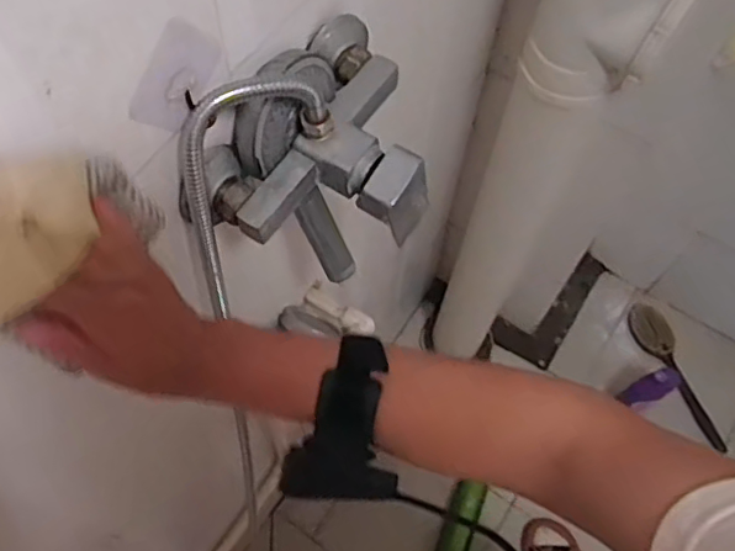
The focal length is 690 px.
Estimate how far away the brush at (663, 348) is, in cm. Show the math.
Edge pixels: (631, 305), (727, 449)
True size across the view ≈ 40.9 cm
Size in pixels = √((727 − 631)² + (449 − 305)²) = 173 px
Depth = focal length × true size / size in pixels = 690 × 40.9 / 173 = 163.1 cm
